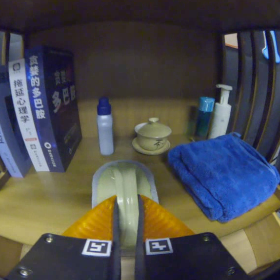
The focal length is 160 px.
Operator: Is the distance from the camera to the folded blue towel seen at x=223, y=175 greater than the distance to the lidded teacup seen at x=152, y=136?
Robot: no
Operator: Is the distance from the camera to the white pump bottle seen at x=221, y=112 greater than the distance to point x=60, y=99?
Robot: yes
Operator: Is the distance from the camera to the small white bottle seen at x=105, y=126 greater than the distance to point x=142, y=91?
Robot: no
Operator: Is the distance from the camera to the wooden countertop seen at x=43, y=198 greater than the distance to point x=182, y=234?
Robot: yes
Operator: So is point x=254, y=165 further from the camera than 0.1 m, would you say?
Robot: yes
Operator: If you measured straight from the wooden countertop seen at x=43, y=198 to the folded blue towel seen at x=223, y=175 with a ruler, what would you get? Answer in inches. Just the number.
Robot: 11.4
